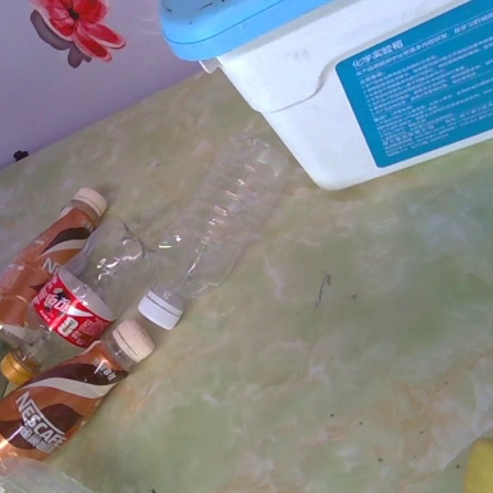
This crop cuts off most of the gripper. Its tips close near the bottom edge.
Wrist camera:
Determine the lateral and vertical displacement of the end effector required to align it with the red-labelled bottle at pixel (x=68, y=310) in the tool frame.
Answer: Left by 10.9 centimeters; down by 11.5 centimeters.
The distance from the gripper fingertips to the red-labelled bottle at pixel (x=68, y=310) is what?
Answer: 31.4 centimeters.
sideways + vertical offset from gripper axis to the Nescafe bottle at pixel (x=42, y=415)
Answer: Left by 11.8 centimeters; down by 16.8 centimeters.
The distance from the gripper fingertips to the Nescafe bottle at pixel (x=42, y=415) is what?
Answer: 29.5 centimeters.
